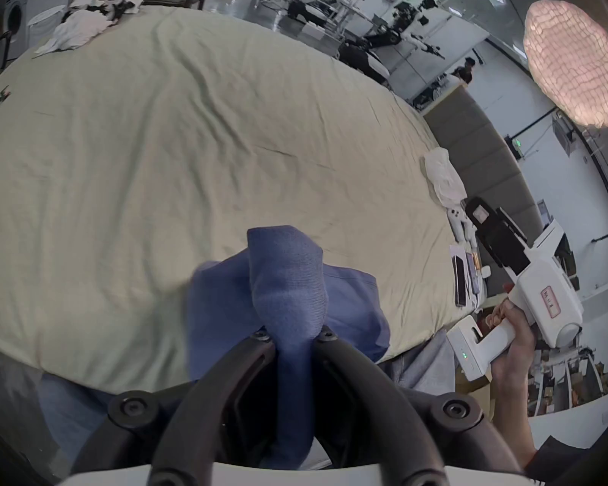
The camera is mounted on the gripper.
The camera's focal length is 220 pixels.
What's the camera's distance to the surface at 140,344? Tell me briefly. Somewhere near 17.4 cm.
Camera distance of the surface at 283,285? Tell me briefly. That's 10.2 cm.
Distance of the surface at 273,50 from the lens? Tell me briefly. The depth is 51.1 cm.
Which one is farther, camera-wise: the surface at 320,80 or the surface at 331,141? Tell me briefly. The surface at 320,80 is farther.
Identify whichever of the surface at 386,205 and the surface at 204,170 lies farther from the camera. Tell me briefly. The surface at 386,205 is the more distant one.
